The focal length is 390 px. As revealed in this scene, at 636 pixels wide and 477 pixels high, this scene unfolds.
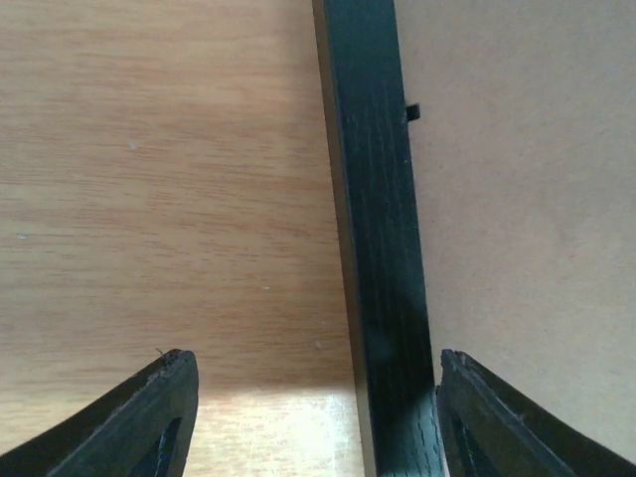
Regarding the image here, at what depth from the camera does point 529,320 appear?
126 millimetres

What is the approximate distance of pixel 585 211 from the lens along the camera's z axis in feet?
0.40

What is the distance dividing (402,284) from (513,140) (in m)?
0.06

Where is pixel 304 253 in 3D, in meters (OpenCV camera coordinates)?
(-0.003, 0.006, 0.123)

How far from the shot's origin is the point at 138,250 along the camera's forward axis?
0.394 feet

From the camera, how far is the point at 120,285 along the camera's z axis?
0.394ft

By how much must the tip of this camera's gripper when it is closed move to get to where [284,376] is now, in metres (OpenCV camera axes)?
(-0.010, 0.011, 0.028)

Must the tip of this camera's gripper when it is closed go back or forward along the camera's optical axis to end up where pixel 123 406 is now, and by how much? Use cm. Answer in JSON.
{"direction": "back", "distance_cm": 2.9}

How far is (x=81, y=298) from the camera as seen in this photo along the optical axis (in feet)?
0.39

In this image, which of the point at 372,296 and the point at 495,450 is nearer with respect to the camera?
the point at 495,450

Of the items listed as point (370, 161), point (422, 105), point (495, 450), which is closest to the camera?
point (495, 450)

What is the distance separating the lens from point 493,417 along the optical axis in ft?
0.23

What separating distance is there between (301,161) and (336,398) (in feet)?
0.25

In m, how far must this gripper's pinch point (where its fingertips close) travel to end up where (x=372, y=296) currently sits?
0.02

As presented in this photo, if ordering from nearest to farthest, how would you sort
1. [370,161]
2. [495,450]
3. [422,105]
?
[495,450], [370,161], [422,105]

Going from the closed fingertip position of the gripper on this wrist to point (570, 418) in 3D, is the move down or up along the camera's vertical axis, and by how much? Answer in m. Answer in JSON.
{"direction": "down", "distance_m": 0.026}

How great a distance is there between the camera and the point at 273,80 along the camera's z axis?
121 millimetres

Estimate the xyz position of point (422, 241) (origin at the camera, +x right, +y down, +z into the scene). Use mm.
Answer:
(35, 2, 124)

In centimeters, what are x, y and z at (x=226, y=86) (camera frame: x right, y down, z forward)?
(-2.8, -4.6, 12.1)

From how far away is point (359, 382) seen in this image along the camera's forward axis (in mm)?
112

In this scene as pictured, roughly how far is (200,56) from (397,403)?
0.384 feet

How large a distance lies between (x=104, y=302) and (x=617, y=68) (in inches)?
6.67

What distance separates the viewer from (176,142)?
0.12 metres

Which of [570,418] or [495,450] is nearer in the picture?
[495,450]

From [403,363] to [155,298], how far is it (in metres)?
0.08
